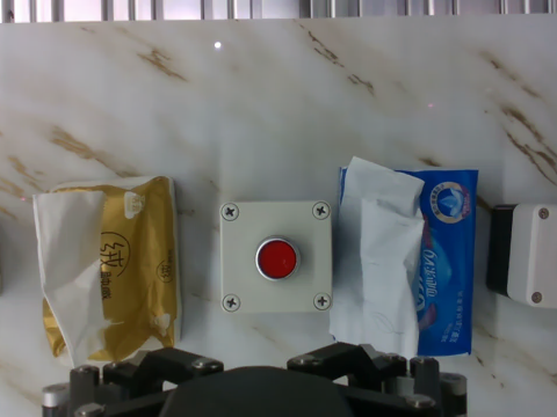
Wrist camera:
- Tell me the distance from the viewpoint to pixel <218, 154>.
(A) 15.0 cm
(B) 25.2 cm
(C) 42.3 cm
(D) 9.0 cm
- C
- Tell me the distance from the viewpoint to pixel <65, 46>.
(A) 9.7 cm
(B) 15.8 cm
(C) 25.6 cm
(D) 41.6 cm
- D
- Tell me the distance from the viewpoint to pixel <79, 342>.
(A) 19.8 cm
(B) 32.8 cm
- B
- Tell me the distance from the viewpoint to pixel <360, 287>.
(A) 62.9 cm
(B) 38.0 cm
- B
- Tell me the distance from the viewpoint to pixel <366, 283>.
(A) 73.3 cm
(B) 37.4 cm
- B
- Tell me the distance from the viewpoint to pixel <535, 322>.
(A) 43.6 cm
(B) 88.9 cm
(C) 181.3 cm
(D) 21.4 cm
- A
